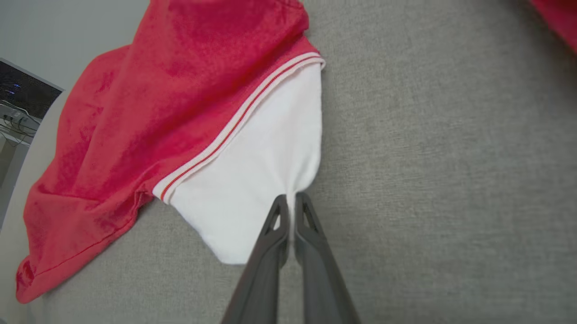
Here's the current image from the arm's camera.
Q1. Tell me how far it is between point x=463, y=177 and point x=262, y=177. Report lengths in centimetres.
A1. About 10.5cm.

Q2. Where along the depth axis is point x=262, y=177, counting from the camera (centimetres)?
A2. About 14.0cm.

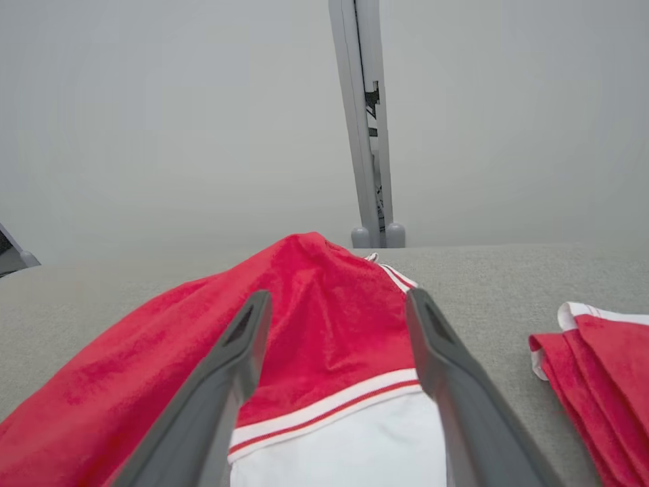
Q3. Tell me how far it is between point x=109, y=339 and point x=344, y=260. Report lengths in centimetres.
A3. About 18.4cm.

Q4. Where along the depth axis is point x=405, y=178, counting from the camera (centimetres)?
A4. About 61.9cm.

